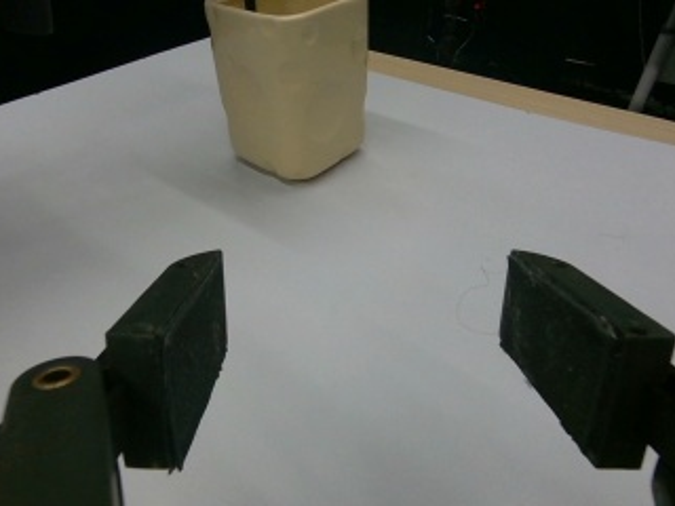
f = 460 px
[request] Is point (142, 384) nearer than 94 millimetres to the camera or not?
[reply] Yes
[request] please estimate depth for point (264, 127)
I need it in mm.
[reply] Approx. 293 millimetres
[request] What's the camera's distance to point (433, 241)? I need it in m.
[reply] Approx. 0.269 metres
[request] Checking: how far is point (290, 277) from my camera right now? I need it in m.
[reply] Approx. 0.250 metres
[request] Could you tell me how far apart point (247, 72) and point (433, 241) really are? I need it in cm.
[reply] Approx. 14.9 centimetres
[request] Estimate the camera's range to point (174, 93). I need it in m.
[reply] Approx. 0.445 metres
